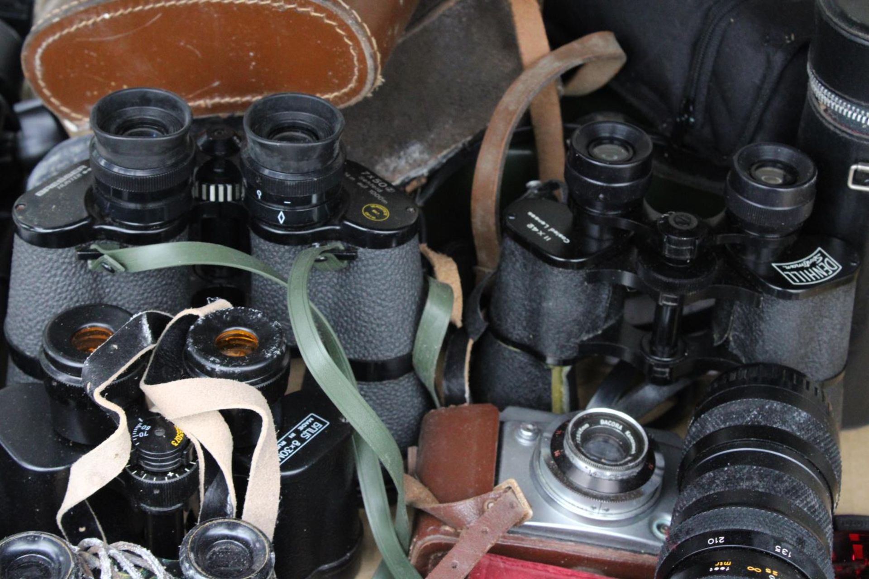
**Tell me how wide the black binoculars at (667, 269) is.**
17.2 centimeters

**What distance separates the binoculars at (231, 210) from the camera?**
86.1 centimeters

**Please give distance of the black binoculars at (667, 269) from the binoculars at (231, 210).**
20.5 centimeters

